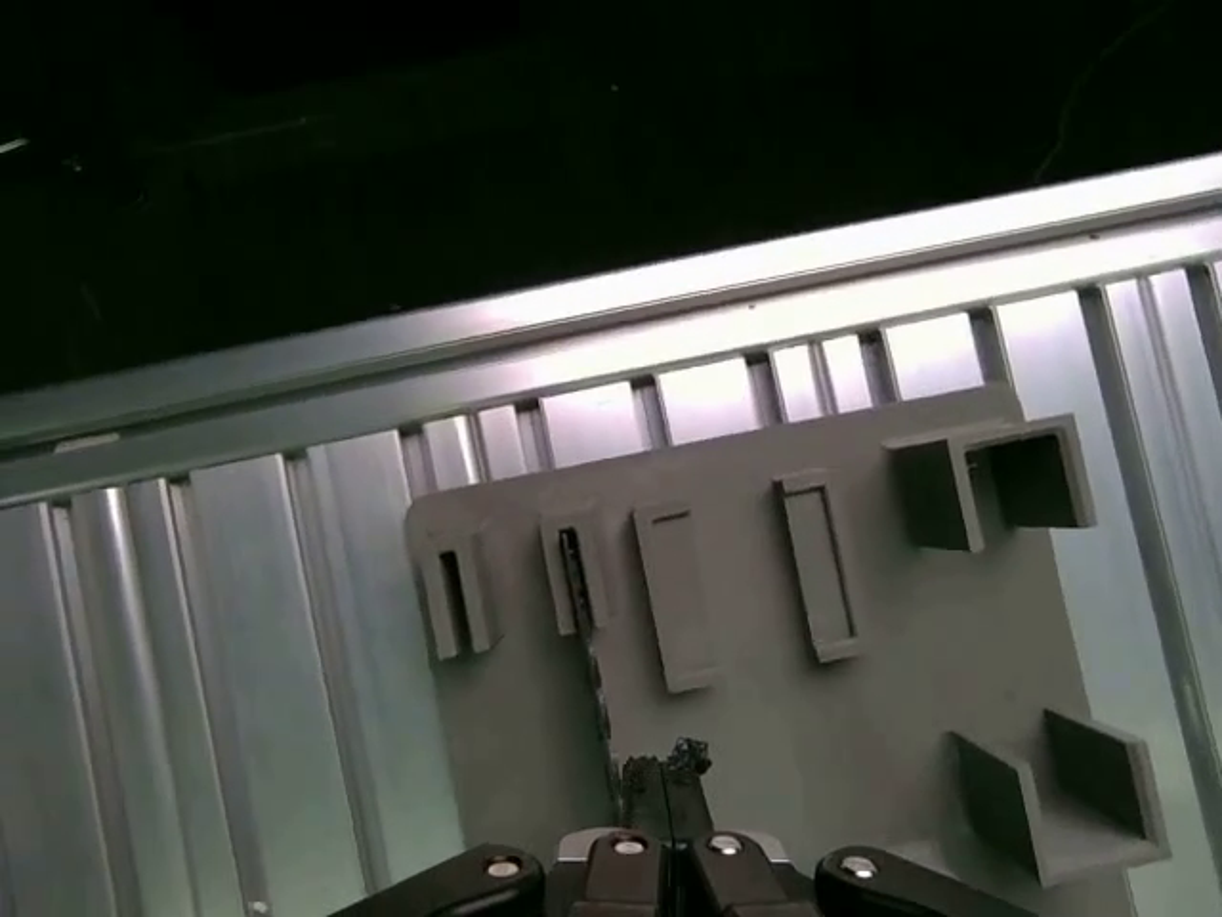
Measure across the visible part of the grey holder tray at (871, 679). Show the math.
Actual size ≈ 20.6 cm
Edge pixels: (453, 764), (1074, 646)
Size in pixels = √((1074 − 453)² + (764 − 646)²) = 632 px
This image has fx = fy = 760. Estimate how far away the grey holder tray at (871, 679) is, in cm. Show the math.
Distance = focal length × actual size / size in pixels = 760 × 20.6 / 632 = 24.8 cm
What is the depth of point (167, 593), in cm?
24.7
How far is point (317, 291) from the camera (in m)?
0.984
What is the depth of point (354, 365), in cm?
25.1
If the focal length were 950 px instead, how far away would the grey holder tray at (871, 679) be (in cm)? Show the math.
Distance = focal length × actual size / size in pixels = 950 × 20.6 / 632 = 31.0 cm
